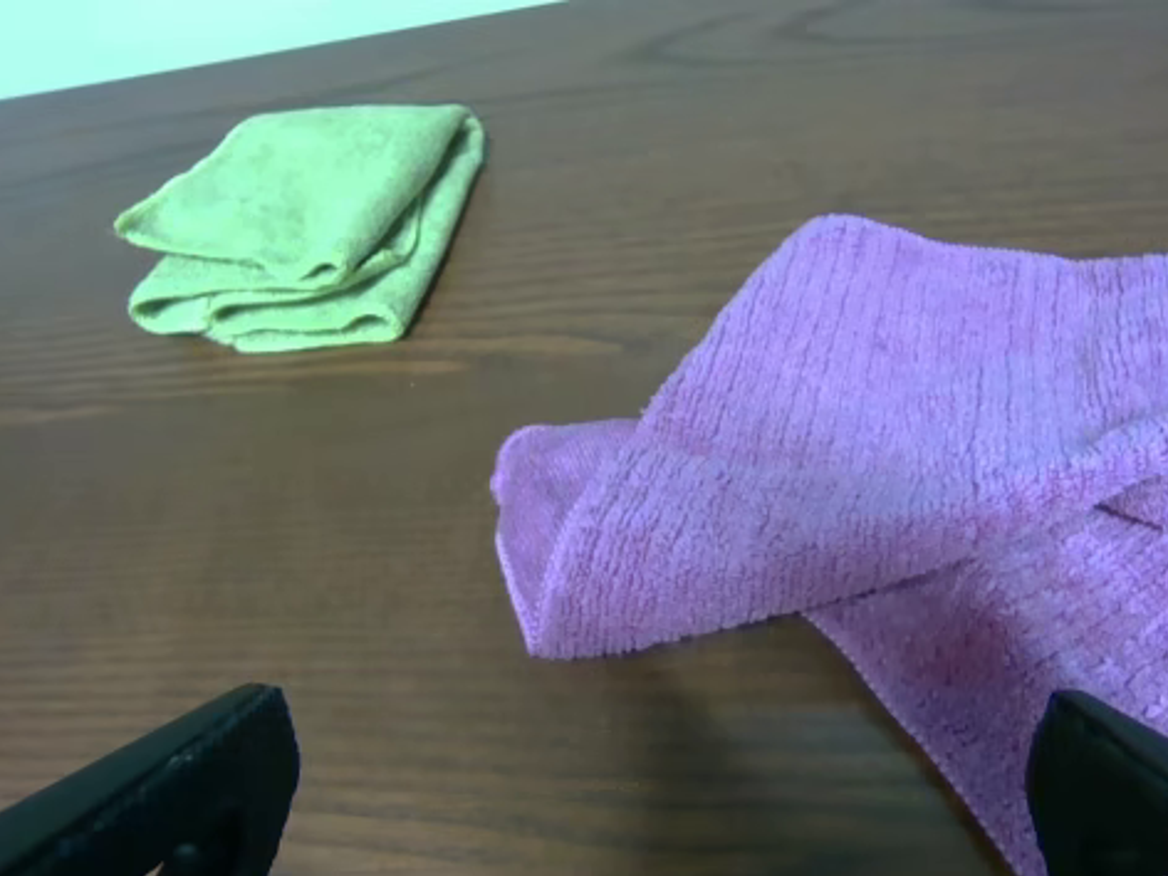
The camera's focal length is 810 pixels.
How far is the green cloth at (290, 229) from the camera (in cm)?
36.7
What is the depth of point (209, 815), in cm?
7.9
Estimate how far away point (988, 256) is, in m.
0.28
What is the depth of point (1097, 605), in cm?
20.3
